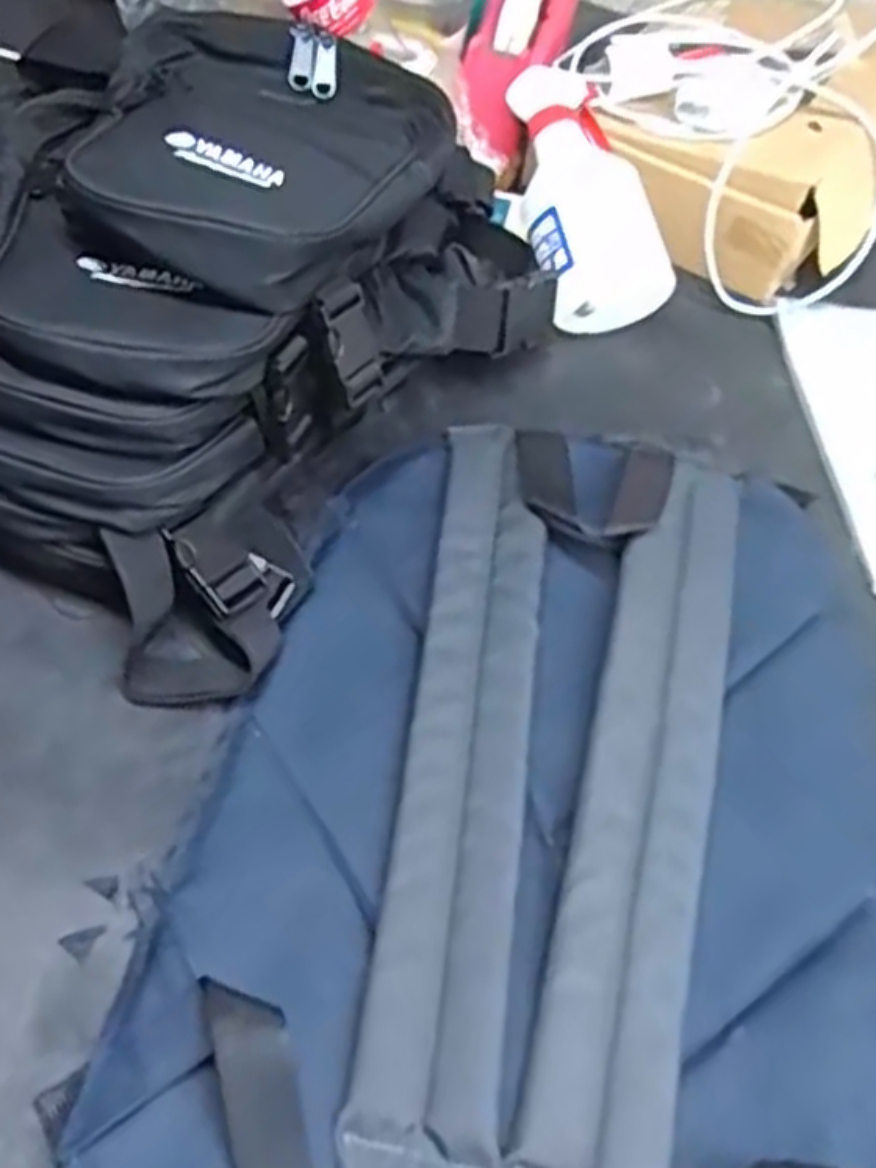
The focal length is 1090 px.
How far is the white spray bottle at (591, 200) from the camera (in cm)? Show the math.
Edges: (525, 68), (625, 328)
Actual size ≈ 18.6 cm
Size in the image = √((625 − 525)² + (328 − 68)²) = 279 px
Depth = focal length × actual size ÷ size in the image = 1090 × 18.6 ÷ 279 = 72.7 cm
